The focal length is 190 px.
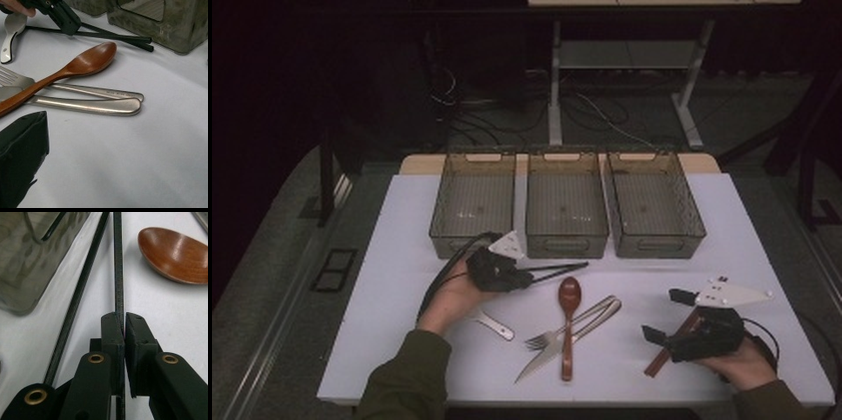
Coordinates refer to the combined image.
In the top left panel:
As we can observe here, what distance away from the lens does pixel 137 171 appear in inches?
5.46

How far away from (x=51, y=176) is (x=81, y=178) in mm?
24

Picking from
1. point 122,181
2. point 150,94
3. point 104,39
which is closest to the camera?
point 122,181

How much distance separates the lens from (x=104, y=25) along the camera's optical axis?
0.991 feet

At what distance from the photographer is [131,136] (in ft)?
0.522

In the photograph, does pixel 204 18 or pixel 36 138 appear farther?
pixel 204 18

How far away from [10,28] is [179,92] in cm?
28.3

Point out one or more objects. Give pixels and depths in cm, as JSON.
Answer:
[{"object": "fork", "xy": [5, 75], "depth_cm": 24.3}, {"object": "small white spoon", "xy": [10, 39], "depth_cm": 29.0}]

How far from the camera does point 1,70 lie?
10.01 inches

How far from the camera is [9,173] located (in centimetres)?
5.9

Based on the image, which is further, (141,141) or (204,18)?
(204,18)

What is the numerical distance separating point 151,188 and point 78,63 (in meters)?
0.149

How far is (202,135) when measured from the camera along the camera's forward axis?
0.148 meters

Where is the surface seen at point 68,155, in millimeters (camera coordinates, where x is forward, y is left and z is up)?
(157, 29, -43)

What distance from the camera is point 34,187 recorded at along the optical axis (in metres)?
0.144

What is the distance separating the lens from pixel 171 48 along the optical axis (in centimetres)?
22.7

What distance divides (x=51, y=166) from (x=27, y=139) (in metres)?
0.094

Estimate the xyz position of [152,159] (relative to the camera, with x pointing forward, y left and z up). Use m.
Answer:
(0.143, -0.038, -0.042)
